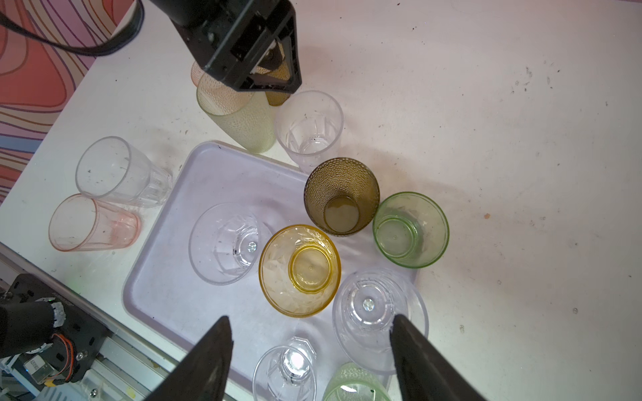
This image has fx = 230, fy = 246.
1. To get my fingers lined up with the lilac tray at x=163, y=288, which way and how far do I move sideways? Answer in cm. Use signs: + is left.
+21.0
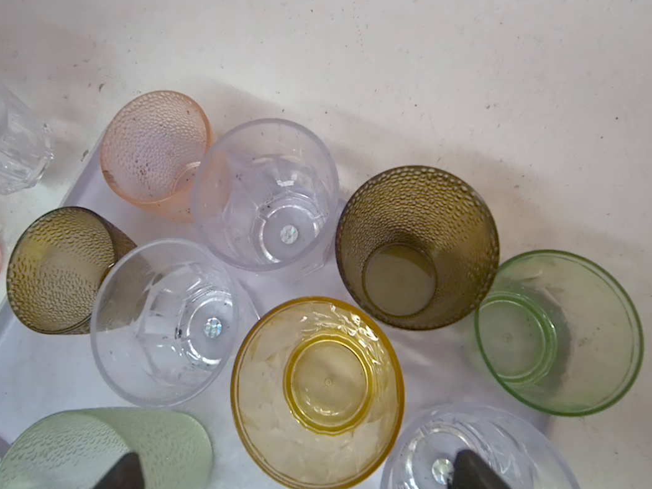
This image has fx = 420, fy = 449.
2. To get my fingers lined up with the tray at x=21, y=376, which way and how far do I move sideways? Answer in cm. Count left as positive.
+20.5
